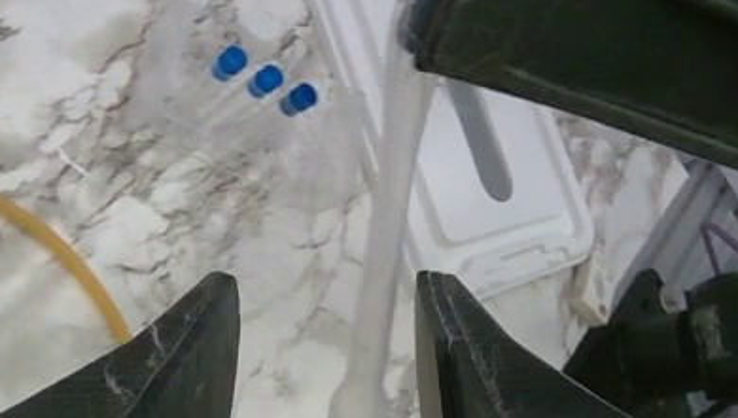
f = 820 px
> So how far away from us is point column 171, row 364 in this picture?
3.9 inches
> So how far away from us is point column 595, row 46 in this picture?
5.1 inches
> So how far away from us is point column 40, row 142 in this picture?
16.0 inches
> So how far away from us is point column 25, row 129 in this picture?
15.9 inches
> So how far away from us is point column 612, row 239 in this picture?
28.1 inches
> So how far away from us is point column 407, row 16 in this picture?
5.0 inches
